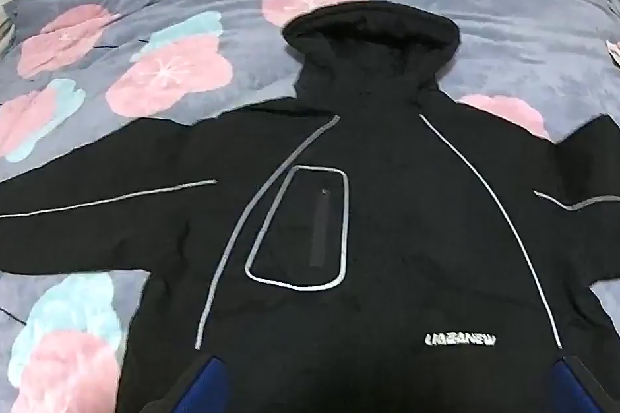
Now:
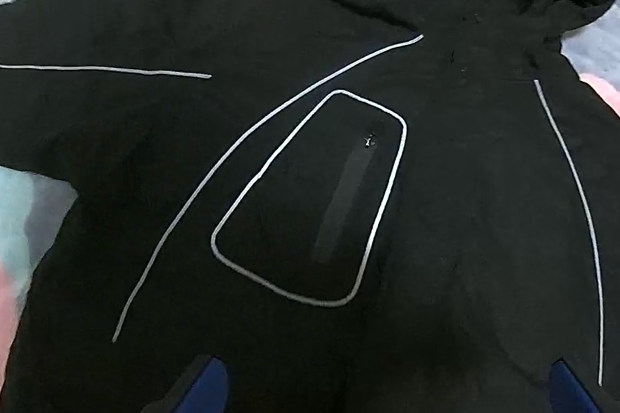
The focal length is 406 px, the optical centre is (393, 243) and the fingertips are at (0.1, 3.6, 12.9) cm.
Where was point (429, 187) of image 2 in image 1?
[371, 205]
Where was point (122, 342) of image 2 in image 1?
[202, 348]
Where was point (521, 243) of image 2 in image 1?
[443, 217]
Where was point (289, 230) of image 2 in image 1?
[292, 254]
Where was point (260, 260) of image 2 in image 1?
[280, 275]
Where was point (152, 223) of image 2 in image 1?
[203, 277]
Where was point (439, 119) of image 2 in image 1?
[365, 163]
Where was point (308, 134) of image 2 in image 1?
[286, 199]
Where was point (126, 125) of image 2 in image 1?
[169, 223]
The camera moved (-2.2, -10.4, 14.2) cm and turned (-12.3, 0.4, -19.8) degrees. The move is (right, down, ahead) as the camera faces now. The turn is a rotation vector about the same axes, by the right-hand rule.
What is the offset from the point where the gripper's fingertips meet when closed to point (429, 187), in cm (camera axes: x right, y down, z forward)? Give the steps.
Same point in image 1: (371, 205)
Lens distortion: small
Corrected for the turn = (371, 205) rotated by (12.3, -0.4, 19.8) degrees = (397, 110)
Disparity in y = 110 - 187 = -77 px
Pixels from centre = 110 - 243 = -133 px
Depth = (focal length × move down - pixels from centre × move ahead) / disparity = (406 × (-10.4) - (-133) × 14.2) / (-77) = (-4222.4 - (-1888.6)) / (-77) = -2333.8 / (-77) = 30.3 cm
Right of the camera = (x - centre x) × depth / focal length = (429 - 393) × 30.3 / 406 = 2.7 cm
Down from the camera = (y - centre y) × depth / focal length = (187 - 243) × 30.3 / 406 = -4.2 cm
From the fingertips = (right, down, depth) - fingertips = (2.7, -4.2, 30.3) - (0.1, 3.6, 12.9) = (2.6, -7.8, 17.4) cm
Between the fingers? no
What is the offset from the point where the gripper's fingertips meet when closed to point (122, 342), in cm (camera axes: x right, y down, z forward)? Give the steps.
Same point in image 1: (202, 348)
Lens distortion: too large to triangulate
Depth by eye ≈ 21.4 cm
Right of the camera ≈ -17.5 cm
Down from the camera ≈ 6.4 cm
From the fingertips = (right, down, depth) - fingertips = (-17.5, 6.4, 21.4) - (0.1, 3.6, 12.9) = (-17.6, 2.8, 8.5) cm
Between the fingers? no
